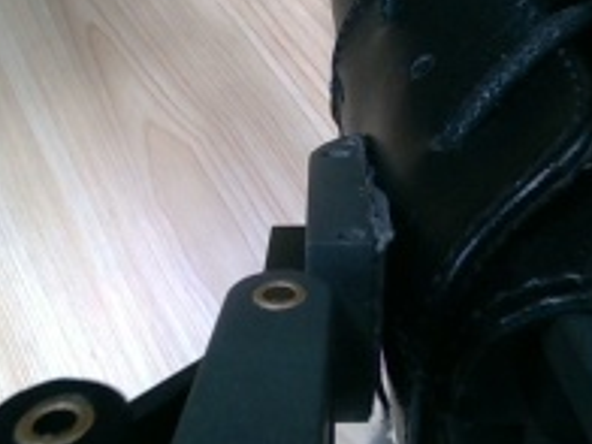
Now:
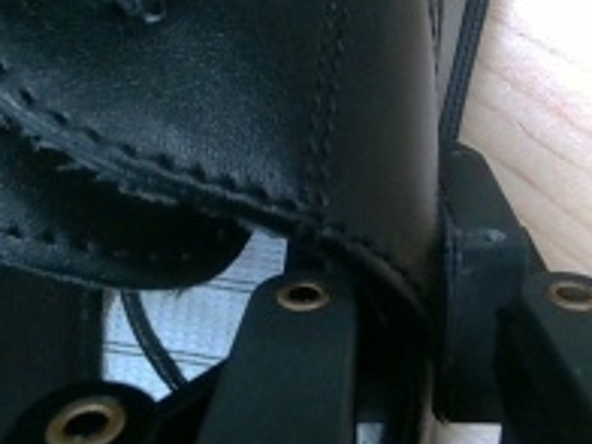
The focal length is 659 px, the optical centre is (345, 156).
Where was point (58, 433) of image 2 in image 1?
on the gripper
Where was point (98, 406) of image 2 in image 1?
on the gripper
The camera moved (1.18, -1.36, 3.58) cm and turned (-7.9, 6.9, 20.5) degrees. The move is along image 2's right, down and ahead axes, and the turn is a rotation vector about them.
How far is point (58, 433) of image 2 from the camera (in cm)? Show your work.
In image 1: it moves with the camera, so can't triangulate
Depth by eye ≈ 5.7 cm
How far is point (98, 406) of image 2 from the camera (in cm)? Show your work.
In image 1: it moves with the camera, so can't triangulate
Depth by eye ≈ 6.0 cm
